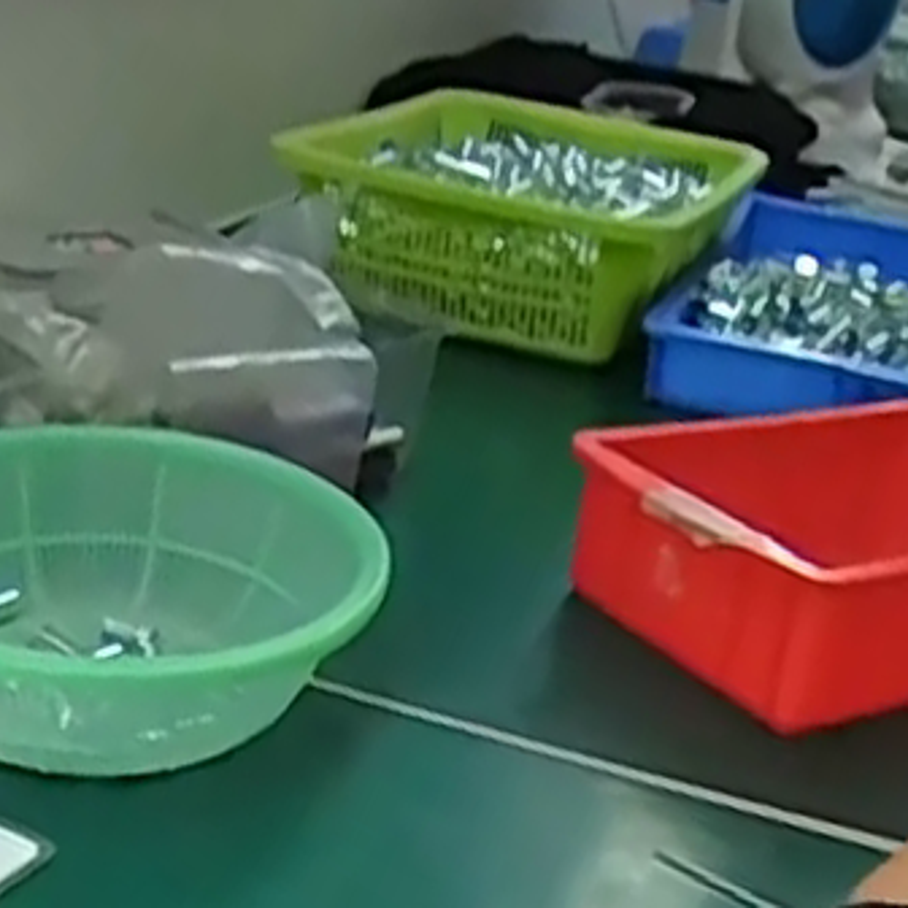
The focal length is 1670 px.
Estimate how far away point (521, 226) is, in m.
0.981
